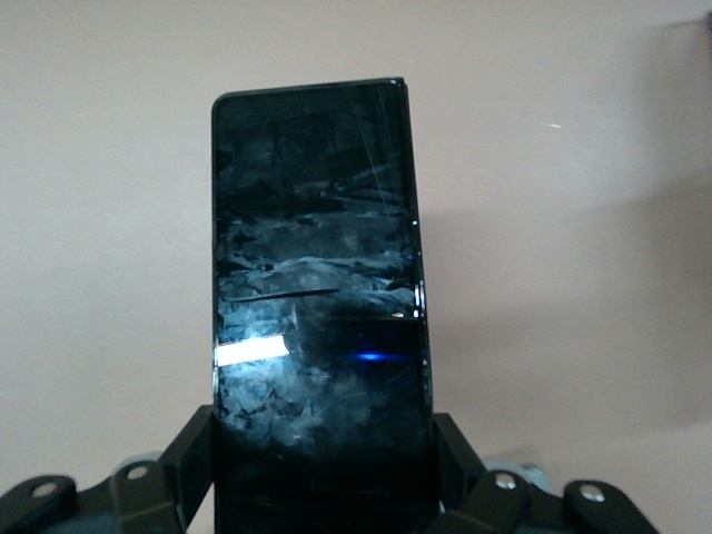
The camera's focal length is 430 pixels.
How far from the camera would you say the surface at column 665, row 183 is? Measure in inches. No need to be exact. Roughly 15 inches from the viewpoint.
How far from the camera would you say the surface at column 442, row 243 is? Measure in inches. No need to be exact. Roughly 15 inches from the viewpoint.
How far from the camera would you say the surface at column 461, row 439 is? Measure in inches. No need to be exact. Roughly 5 inches from the viewpoint.
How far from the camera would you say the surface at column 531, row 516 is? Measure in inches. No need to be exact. Roughly 4 inches from the viewpoint.
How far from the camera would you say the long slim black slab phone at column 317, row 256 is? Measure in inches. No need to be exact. Roughly 6 inches from the viewpoint.
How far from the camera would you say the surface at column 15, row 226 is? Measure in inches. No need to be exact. Roughly 14 inches from the viewpoint.
